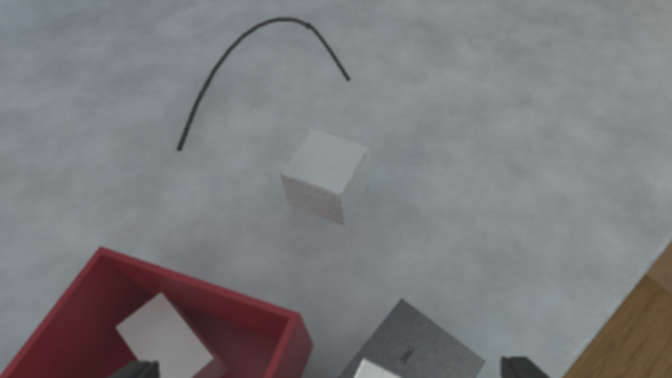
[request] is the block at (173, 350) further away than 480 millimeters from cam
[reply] nope
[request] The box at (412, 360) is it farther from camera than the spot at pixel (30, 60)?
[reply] nope
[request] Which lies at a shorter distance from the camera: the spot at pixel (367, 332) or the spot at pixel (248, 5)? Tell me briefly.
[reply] The nearer one is the spot at pixel (367, 332).
